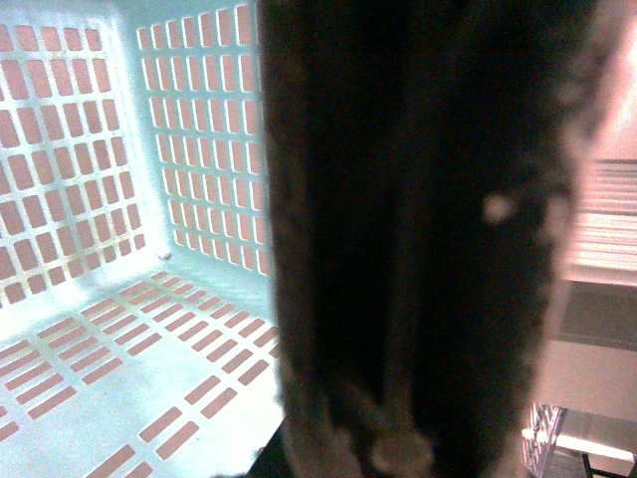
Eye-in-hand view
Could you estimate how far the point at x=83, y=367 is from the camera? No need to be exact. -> 25 cm
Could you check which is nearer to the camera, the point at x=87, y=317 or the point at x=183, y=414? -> The point at x=183, y=414
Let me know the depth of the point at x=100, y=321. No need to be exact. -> 28 cm
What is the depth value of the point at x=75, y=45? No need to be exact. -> 26 cm
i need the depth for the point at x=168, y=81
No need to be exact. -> 28 cm
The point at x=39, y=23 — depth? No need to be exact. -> 24 cm
